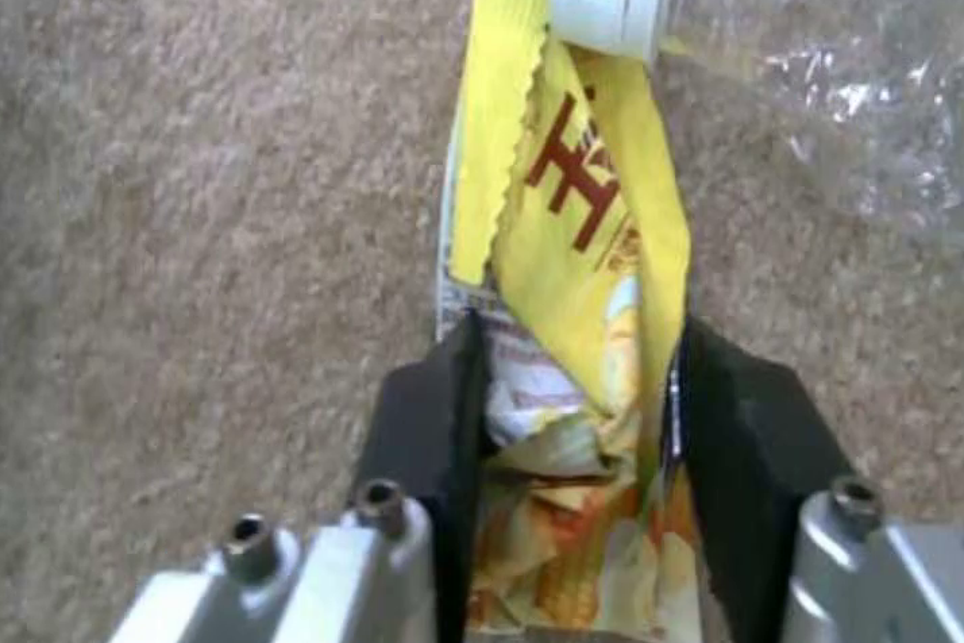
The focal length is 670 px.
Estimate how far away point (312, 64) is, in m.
0.15
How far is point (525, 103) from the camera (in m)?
0.13
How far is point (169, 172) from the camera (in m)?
0.14
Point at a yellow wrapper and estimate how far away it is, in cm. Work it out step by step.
Pixel: (565, 226)
Opposite edges: (440, 297), (684, 289)
Size in pixels = √((684 - 440)² + (297 - 289)²) = 244 px
Real size ≈ 5.0 cm
Depth = focal length × real size / size in pixels = 670 × 5.0 / 244 = 13.7 cm
